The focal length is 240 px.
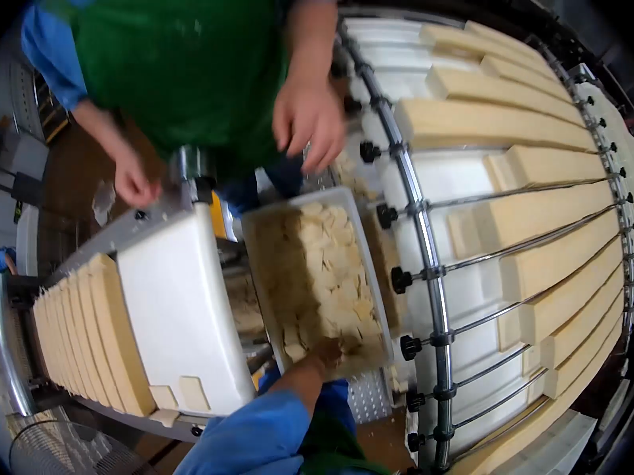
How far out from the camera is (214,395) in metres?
0.358

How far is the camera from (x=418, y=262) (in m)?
0.323

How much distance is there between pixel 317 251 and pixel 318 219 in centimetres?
12.4

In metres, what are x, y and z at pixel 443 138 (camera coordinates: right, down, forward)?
(0.224, -0.176, 0.363)

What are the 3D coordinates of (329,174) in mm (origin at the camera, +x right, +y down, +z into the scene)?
(72, -344, 1294)

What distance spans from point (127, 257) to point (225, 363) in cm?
32.5

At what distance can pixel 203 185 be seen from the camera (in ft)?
1.428

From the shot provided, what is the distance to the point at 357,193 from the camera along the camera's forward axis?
131.0cm

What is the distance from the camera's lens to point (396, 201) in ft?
1.177

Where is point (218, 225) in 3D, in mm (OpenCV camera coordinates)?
(-529, -68, 1237)

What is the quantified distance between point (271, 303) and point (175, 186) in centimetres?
54.1

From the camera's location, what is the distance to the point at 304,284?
32.47 inches

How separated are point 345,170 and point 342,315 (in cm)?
81.8

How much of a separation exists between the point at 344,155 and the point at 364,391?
1.325 meters

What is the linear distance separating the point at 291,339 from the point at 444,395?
0.614 metres

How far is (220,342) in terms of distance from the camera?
37.7 cm

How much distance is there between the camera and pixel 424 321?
0.325 meters

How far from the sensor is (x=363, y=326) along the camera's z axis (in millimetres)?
814
